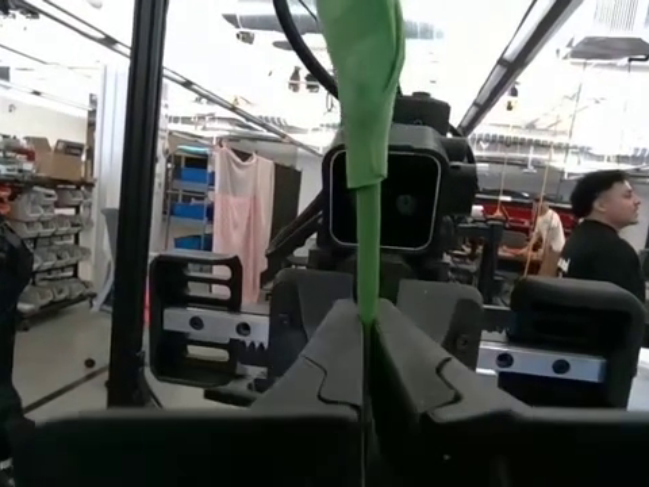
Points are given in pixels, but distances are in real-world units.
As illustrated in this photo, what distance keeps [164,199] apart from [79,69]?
157.4 centimetres

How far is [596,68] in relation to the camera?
4.050 m

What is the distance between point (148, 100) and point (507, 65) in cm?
222.9

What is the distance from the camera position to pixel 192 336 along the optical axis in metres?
0.181

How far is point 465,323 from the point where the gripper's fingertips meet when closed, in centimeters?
5.7

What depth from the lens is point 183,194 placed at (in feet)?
17.407

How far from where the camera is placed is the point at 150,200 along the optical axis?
0.621 meters

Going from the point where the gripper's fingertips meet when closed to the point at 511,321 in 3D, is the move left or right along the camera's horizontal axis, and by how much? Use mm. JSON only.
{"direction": "right", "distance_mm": 65}

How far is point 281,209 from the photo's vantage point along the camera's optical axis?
538.5cm

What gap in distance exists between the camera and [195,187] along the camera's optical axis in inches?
207.91

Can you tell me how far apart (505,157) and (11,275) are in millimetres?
4935

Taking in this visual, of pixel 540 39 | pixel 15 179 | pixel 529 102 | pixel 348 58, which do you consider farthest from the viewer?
pixel 529 102

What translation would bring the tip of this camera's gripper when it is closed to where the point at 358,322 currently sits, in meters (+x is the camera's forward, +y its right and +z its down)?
(-0.018, -0.003, -0.003)

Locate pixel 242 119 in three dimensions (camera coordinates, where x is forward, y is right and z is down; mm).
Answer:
(5299, -987, -1488)

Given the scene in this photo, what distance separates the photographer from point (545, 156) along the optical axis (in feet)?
15.643

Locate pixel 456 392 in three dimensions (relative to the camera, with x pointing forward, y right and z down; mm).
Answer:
(63, 19, 22)

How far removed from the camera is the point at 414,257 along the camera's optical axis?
18.3 cm

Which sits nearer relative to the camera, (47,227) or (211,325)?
(211,325)

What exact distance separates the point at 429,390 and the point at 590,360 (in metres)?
0.133

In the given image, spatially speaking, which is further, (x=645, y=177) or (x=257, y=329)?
(x=645, y=177)

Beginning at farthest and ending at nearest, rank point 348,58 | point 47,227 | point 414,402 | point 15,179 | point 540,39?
point 47,227
point 15,179
point 540,39
point 348,58
point 414,402

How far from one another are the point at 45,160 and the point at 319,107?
3.010m

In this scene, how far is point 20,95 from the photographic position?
447.4 centimetres

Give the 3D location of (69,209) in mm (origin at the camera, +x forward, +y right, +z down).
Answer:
(4158, -2434, -328)

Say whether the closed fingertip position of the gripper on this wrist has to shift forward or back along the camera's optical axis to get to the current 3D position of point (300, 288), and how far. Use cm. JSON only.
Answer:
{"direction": "forward", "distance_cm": 5.1}

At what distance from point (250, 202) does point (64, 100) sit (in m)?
2.179

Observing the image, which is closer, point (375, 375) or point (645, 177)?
point (375, 375)
